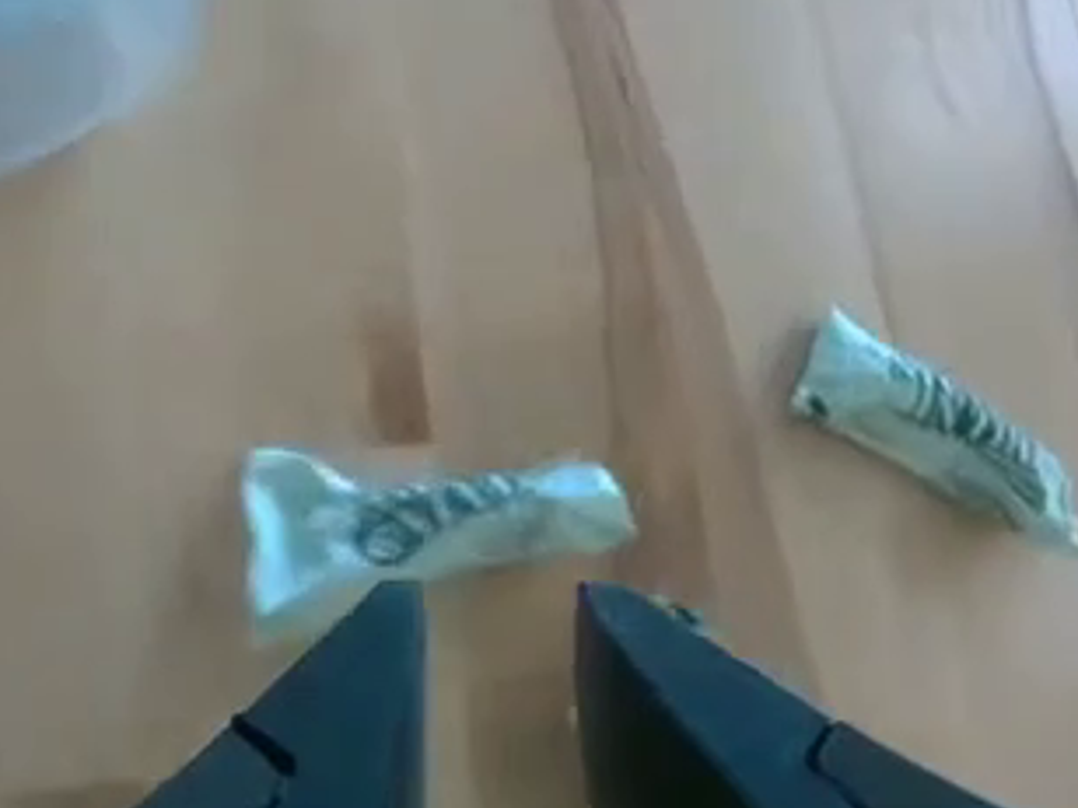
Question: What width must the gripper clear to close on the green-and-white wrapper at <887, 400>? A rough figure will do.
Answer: About 16 mm.

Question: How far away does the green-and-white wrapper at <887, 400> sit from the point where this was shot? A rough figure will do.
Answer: About 187 mm.

